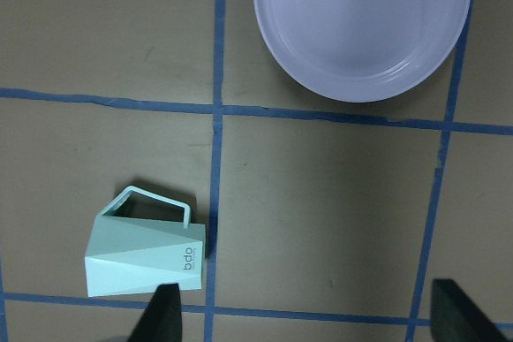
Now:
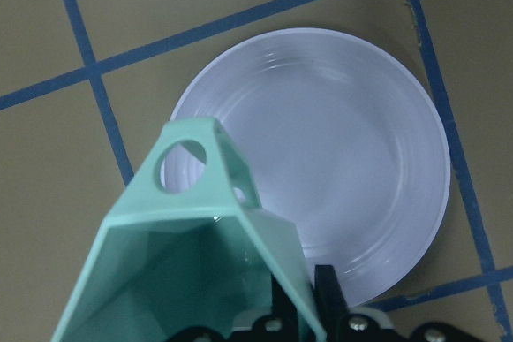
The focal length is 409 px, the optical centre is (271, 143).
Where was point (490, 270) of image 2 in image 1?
[448, 120]
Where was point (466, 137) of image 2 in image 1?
[475, 21]
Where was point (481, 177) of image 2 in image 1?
[472, 53]
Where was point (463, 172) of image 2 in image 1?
[462, 45]
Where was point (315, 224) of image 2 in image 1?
[351, 43]
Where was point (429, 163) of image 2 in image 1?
[448, 24]
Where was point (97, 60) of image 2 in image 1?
out of view
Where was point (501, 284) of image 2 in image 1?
[452, 132]
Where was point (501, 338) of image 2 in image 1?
[435, 168]
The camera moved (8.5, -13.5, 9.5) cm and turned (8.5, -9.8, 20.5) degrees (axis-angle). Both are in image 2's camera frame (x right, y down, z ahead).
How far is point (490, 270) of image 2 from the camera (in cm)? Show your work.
Same point in image 1: (448, 120)
Lens distortion: small
Corrected for the turn = (448, 120) rotated by (-8.5, 9.8, -20.5) degrees = (524, 101)
Disparity in y = 101 - 270 = -169 px
Pixels from centre = 101 - 143 = -42 px
Depth = (focal length * move down - pixels from centre * move ahead) / disparity = (409 * (-13.5) - (-42) * 9.5) / (-169) = (-5521.5 - (-399)) / (-169) = -5122.5 / (-169) = 30.3 cm
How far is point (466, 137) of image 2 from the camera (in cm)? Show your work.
Same point in image 1: (475, 21)
Lens distortion: small
Corrected for the turn = (475, 21) rotated by (-8.5, 9.8, -20.5) degrees = (507, -3)
Disparity in y = -3 - 137 = -140 px
Pixels from centre = -3 - 143 = -146 px
Depth = (focal length * move down - pixels from centre * move ahead) / disparity = (409 * (-13.5) - (-146) * 9.5) / (-140) = (-5521.5 - (-1387)) / (-140) = -4134.5 / (-140) = 29.5 cm
